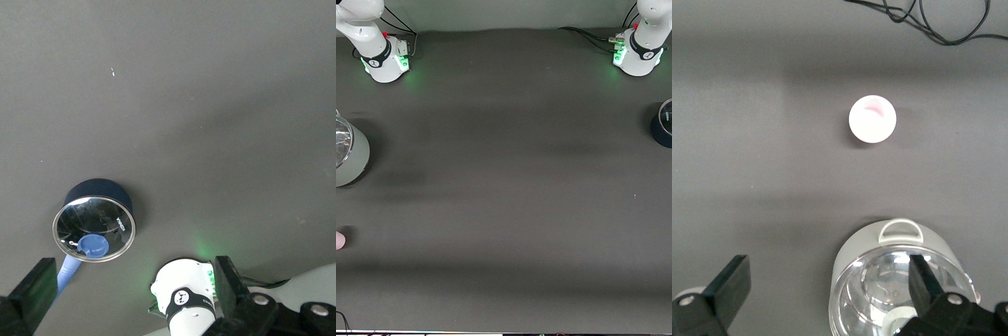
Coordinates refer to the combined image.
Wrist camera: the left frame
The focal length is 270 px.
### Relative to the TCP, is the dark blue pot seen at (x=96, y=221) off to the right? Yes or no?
no

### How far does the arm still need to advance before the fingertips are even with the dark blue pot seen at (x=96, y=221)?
roughly 39.0 centimeters

